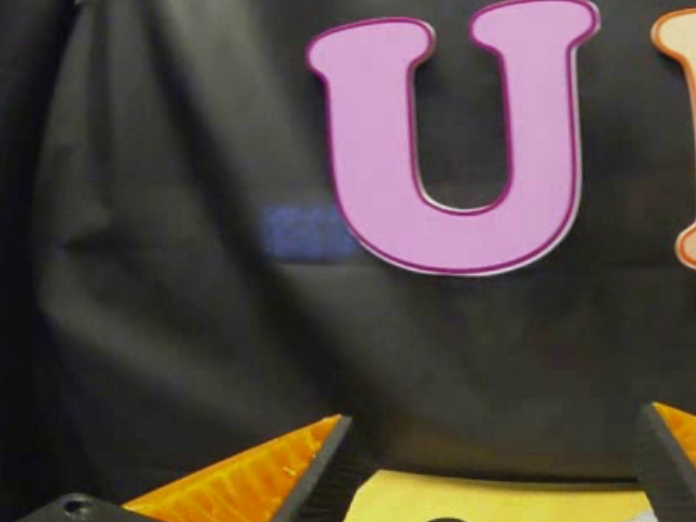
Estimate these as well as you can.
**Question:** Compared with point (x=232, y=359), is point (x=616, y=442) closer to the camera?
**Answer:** Yes.

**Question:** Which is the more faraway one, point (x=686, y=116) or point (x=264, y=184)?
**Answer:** Point (x=264, y=184).

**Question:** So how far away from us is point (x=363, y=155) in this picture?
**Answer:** 59.8 centimetres.

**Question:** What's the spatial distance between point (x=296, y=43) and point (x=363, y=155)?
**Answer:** 18.4 centimetres.

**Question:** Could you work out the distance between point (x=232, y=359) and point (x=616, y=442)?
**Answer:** 48.5 centimetres.

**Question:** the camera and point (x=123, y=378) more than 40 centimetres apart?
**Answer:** Yes.

